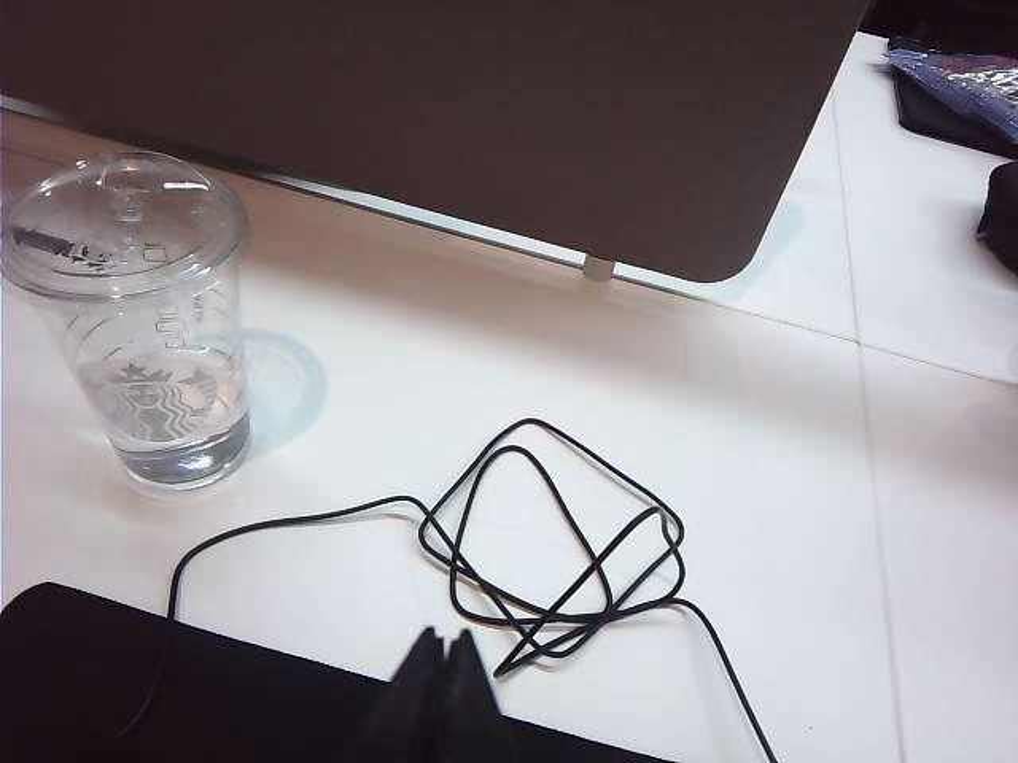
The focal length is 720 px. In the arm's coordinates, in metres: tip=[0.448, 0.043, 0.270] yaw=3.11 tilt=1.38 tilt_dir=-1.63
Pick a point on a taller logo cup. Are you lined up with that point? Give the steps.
Taller logo cup: pixel (151, 318)
Going straight down, the gripper lands: below the image
Offset right in the image ≈ -0.126 m
Offset up in the image ≈ 0.179 m
Image right, in the arm's axes = (cos(yaw), sin(yaw)) = (cos(3.11), sin(3.11)) = (-1.000, 0.032)
Image up, in the arm's axes = (-sin(yaw), cos(yaw)) = (-0.032, -1.000)
Move = offset right · image right + offset up · image up = -0.126 · (-1.000, 0.032) + 0.179 · (-0.032, -1.000) = (0.120, -0.183) m
Target = tip + move = (0.448, 0.043) + (0.120, -0.183) = (0.568, -0.140) m
Distance to move = √(0.120² + (-0.183)²) = 0.219 m
Lined up (within 0.02 m)? 0.219 ≥ 0.02, so no
